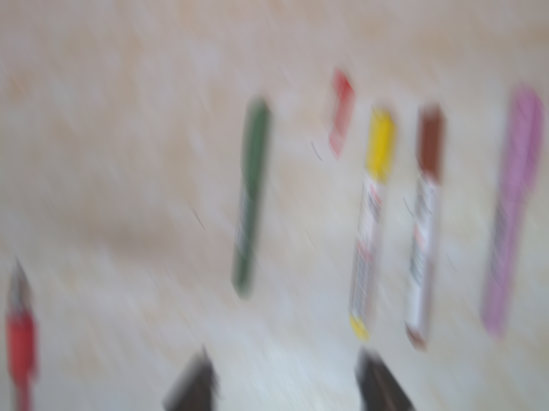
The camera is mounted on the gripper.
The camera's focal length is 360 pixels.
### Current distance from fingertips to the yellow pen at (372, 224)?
6.3 in

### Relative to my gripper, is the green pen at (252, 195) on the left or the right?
left

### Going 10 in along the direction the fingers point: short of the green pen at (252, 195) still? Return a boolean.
false

